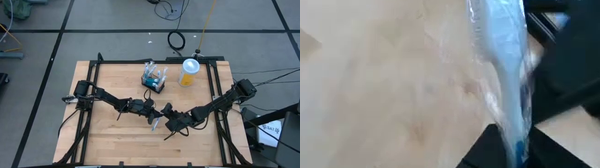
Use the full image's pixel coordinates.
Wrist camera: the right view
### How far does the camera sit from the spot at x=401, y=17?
roughly 27.5cm

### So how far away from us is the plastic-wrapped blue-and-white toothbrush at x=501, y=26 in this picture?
roughly 9.1cm

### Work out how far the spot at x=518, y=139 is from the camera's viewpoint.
roughly 9.0cm

